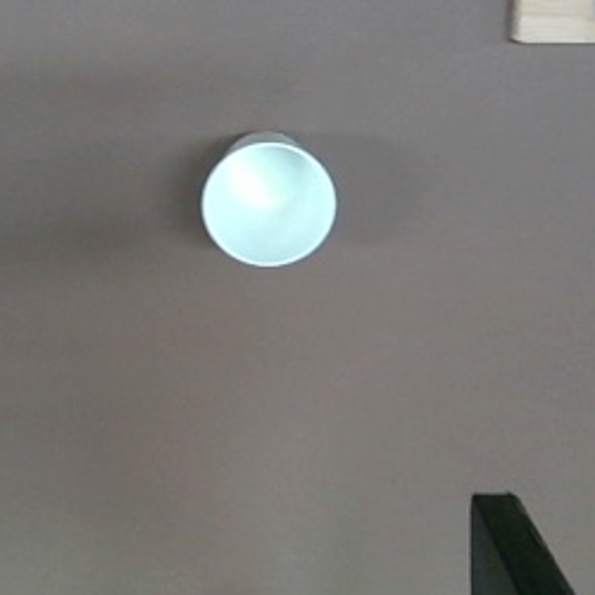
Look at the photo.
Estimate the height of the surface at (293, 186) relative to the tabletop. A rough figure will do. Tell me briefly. It's 1 inch up.
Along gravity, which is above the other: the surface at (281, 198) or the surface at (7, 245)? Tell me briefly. The surface at (281, 198) is higher.
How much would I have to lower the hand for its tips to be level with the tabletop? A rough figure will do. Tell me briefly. The tips are 18 inches up.
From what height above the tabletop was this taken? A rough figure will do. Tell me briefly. The camera is at 24 inches.
